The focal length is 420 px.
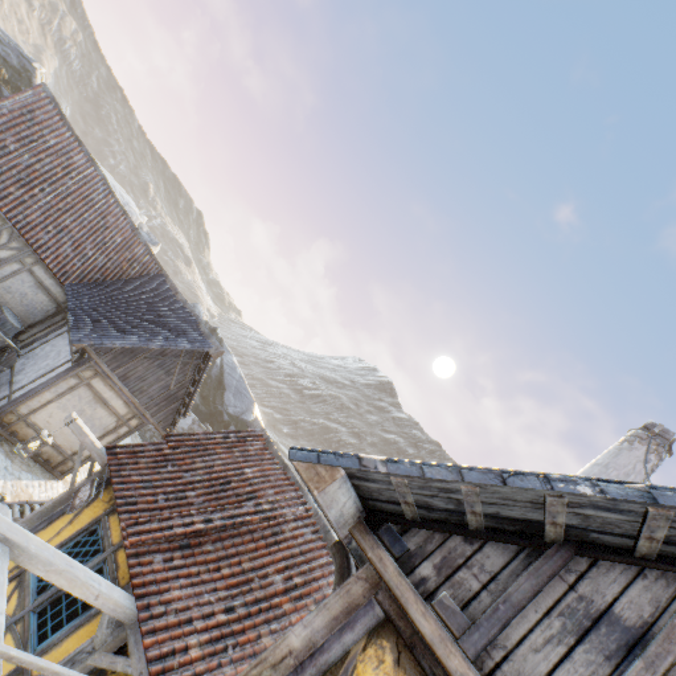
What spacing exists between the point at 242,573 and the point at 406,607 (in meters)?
5.83

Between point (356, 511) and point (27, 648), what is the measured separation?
7.09 metres

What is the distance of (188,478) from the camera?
29.8ft

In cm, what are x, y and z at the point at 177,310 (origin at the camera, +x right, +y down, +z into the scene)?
(-580, -102, 1511)

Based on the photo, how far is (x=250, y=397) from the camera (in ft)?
111

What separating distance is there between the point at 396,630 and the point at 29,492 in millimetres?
12022

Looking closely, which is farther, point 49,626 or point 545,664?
point 49,626

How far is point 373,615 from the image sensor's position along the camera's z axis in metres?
3.04

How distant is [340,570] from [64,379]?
11089 millimetres

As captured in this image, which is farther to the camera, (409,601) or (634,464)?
(634,464)

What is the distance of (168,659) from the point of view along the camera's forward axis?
5900 millimetres

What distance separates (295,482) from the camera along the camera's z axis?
9955mm

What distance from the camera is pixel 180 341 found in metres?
12.9

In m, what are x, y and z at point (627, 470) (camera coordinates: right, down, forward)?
(5.32, 2.42, 8.05)

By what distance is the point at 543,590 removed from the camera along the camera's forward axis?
8.85 ft

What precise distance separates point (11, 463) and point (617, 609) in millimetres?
13488

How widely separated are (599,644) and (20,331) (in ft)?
54.9

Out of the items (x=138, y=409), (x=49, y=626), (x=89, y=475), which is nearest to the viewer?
(x=49, y=626)

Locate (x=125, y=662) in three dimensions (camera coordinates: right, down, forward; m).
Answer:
(-2.94, 4.45, 5.99)

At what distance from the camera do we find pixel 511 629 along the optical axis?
261 centimetres

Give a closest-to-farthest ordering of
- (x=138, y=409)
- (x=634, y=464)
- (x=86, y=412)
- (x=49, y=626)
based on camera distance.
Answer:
(x=49, y=626) → (x=634, y=464) → (x=86, y=412) → (x=138, y=409)

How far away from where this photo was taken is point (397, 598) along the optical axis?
9.28ft
